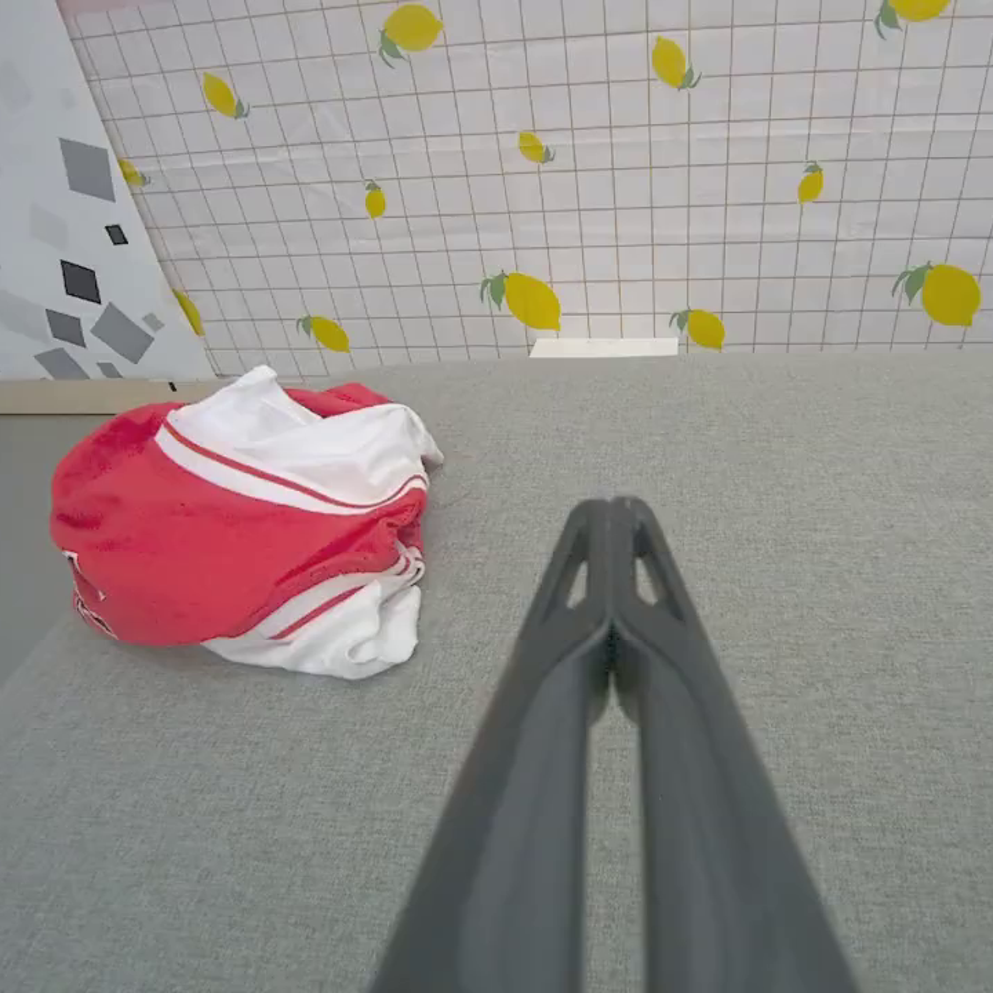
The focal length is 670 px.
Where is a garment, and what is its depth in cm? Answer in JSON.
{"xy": [239, 501], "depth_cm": 30.0}
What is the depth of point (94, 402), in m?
1.201
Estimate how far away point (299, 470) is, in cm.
31.5
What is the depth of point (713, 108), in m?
0.813
